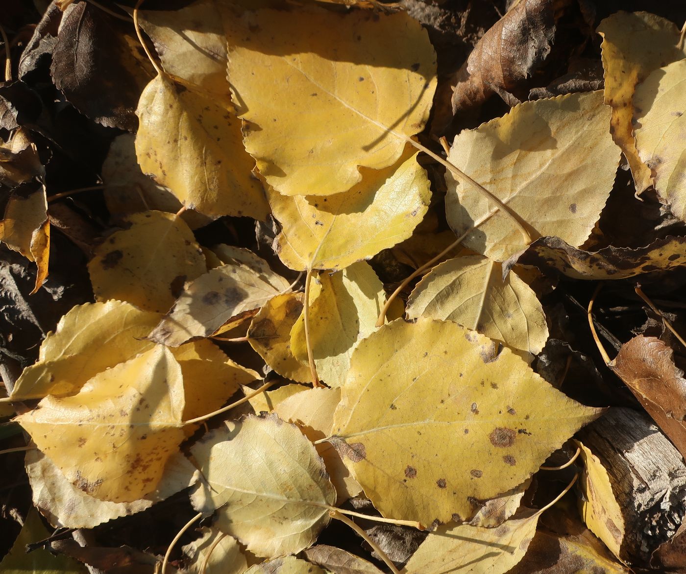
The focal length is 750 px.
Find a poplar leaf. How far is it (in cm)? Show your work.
Position in the image: (444, 420)
Opposite edges: (335, 416), (597, 416)
Size in the image = 597 - 335 = 262 px
True size ≈ 6.7 cm
Distance from the camera = focal length · true size / size in the image = 750 · 6.7 / 262 = 19.2 cm
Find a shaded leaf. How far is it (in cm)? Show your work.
Position in the image: (263, 485)
Opposite edges: (212, 431), (314, 539)
Size in the image = √((314 - 212)² + (539 - 431)²) = 149 px
True size ≈ 4.1 cm
Distance from the camera = focal length · true size / size in the image = 750 · 4.1 / 149 = 20.6 cm
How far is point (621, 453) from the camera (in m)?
0.198
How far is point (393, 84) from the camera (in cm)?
20.3
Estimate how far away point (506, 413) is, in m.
0.190
